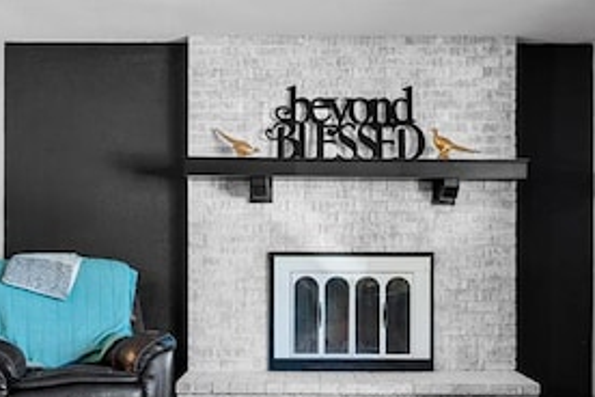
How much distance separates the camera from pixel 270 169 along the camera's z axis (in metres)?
4.70

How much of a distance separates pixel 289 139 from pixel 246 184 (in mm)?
399

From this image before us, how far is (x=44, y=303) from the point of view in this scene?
13.4ft

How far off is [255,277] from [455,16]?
1988 mm

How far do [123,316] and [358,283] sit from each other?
1513 millimetres

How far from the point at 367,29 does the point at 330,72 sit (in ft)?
1.18

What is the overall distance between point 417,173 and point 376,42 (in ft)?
3.08

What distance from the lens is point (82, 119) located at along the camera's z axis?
511 centimetres

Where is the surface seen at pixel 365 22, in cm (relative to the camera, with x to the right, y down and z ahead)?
(41, -104, 471)

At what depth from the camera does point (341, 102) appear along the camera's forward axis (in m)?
4.97

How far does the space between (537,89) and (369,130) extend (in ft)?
3.85

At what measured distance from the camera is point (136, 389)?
11.5ft

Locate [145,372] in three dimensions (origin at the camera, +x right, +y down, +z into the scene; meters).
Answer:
(-0.72, 0.82, 3.57)

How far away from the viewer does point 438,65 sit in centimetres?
499

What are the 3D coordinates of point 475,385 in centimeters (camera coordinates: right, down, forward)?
(103, 108, 434)

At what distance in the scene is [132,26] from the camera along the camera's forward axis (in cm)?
479

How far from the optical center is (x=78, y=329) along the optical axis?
412 cm

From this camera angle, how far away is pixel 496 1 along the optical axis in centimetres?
431
